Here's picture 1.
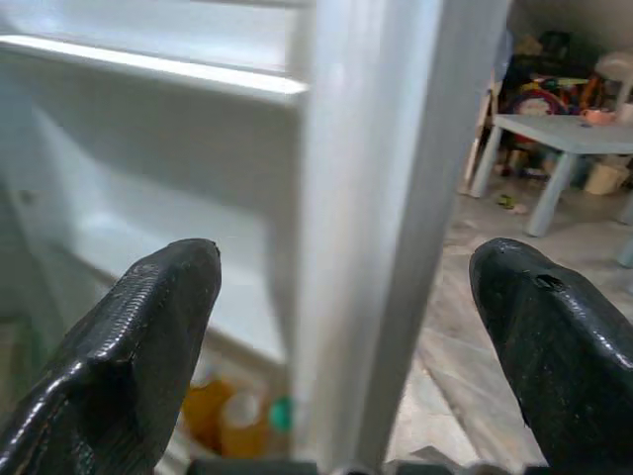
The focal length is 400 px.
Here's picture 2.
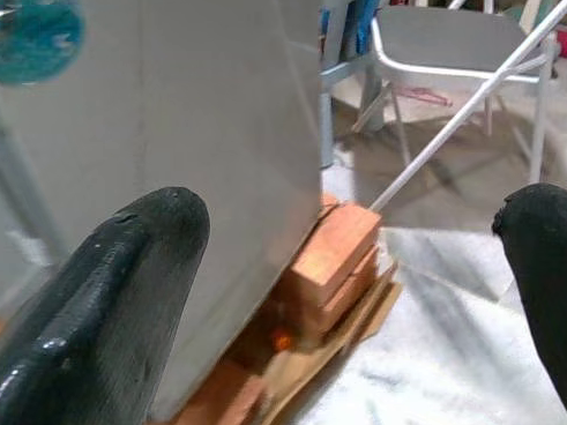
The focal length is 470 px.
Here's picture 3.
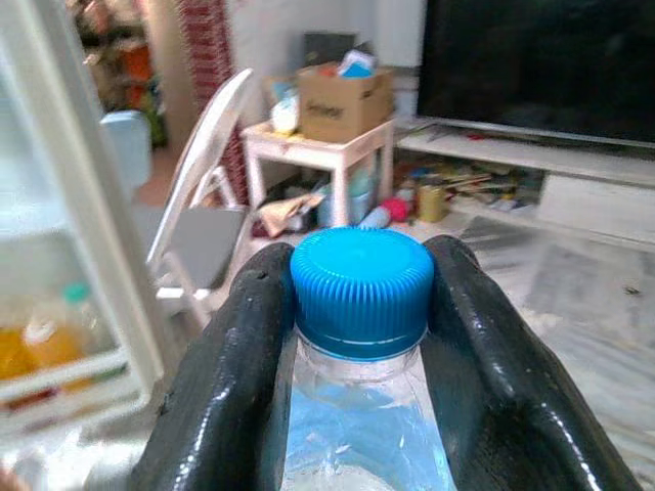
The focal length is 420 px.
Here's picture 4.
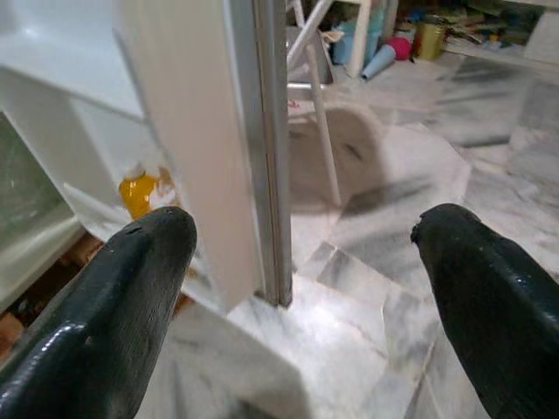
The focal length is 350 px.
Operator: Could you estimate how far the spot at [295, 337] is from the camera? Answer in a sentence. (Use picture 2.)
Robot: The spot at [295, 337] sits 91.7 cm from the camera.
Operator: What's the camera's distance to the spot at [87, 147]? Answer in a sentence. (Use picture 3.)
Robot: Along the camera's viewing axis, the spot at [87, 147] is 52.4 cm out.
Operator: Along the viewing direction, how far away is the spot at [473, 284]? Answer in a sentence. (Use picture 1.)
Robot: The depth of the spot at [473, 284] is 10.4 cm.
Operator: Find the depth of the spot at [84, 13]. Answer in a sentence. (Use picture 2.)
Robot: The range from the camera to the spot at [84, 13] is 32.1 cm.
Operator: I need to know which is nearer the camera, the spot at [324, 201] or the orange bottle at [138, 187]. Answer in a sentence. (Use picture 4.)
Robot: Measured from the camera, the closer of the spot at [324, 201] and the orange bottle at [138, 187] is the orange bottle at [138, 187].
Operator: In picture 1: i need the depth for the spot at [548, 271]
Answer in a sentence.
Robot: From the lens, the spot at [548, 271] is about 7.7 cm away.
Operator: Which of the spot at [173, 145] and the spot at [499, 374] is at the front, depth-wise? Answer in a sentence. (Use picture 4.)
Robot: Between the spot at [173, 145] and the spot at [499, 374], the one closer to the camera is the spot at [499, 374].
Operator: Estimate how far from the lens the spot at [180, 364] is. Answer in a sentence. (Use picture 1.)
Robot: From where the picture was taken, the spot at [180, 364] is about 7.7 cm away.
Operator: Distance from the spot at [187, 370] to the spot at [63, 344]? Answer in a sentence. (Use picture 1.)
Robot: The spot at [187, 370] lies at a distance from the spot at [63, 344] of about 2.8 cm.
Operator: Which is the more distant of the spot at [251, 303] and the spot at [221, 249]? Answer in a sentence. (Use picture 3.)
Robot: As for the spot at [251, 303] and the spot at [221, 249], the farther away is the spot at [221, 249].
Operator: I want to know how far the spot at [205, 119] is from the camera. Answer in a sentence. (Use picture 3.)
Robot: As far as I can tell, the spot at [205, 119] is 68.4 cm from the camera.
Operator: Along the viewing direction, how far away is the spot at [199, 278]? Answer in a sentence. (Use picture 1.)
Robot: Looking through the camera, the spot at [199, 278] is about 8.9 cm away.
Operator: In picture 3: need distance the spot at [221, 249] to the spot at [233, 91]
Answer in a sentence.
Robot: The Euclidean distance from the spot at [221, 249] to the spot at [233, 91] measures 32.7 cm.
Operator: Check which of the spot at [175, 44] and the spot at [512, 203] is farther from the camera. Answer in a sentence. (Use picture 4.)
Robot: Between the spot at [512, 203] and the spot at [175, 44], the one that lies farther from the camera is the spot at [512, 203].
